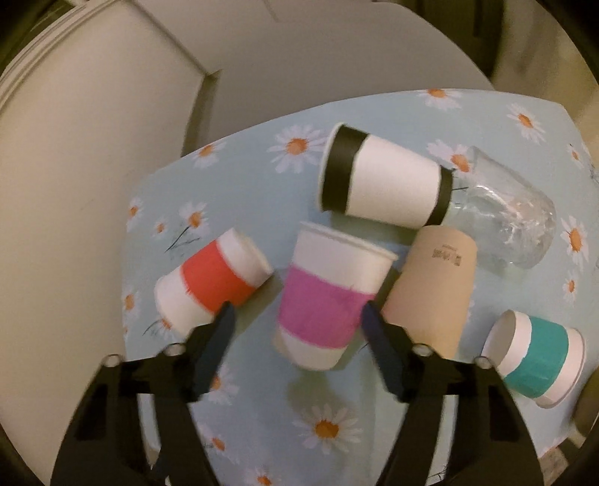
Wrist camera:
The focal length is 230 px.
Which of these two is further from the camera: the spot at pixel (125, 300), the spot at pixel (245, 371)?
spot at pixel (125, 300)
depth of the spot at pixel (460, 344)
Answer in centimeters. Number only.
14.5
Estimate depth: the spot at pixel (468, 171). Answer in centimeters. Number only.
16.5
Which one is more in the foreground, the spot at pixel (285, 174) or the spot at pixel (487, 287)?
spot at pixel (487, 287)
